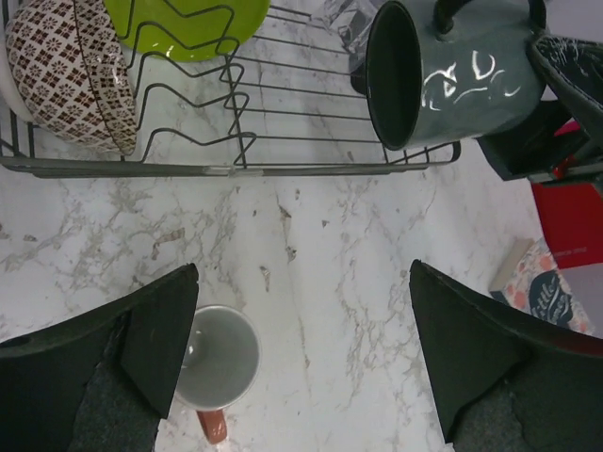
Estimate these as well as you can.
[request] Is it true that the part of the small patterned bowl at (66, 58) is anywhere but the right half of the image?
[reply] yes
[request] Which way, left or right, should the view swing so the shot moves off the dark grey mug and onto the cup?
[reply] left
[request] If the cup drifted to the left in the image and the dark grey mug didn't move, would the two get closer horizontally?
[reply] no
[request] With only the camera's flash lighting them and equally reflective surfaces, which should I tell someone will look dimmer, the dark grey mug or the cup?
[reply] the cup
